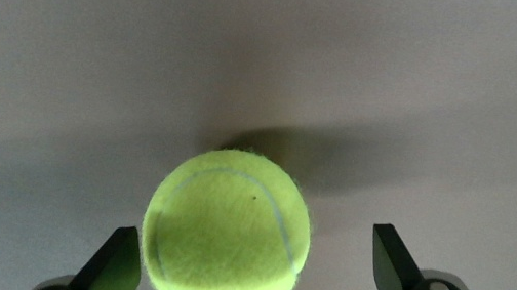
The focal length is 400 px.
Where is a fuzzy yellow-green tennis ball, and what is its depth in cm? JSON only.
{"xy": [226, 221], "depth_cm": 14.1}
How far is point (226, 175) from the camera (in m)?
0.150
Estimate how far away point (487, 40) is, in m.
0.162
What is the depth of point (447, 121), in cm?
18.0
